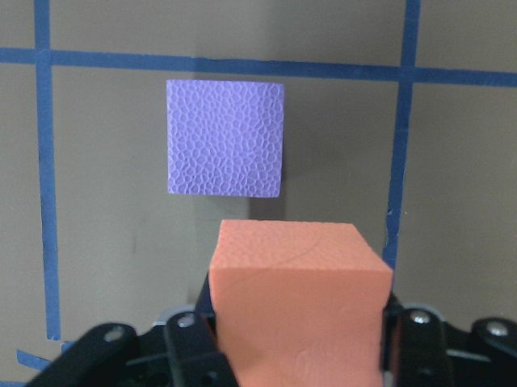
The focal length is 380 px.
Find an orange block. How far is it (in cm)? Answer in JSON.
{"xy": [300, 289], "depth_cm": 11.9}
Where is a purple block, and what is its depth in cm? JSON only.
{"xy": [224, 124], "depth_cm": 18.9}
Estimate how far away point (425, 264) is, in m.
0.271
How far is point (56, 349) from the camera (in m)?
0.273
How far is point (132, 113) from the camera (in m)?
0.250
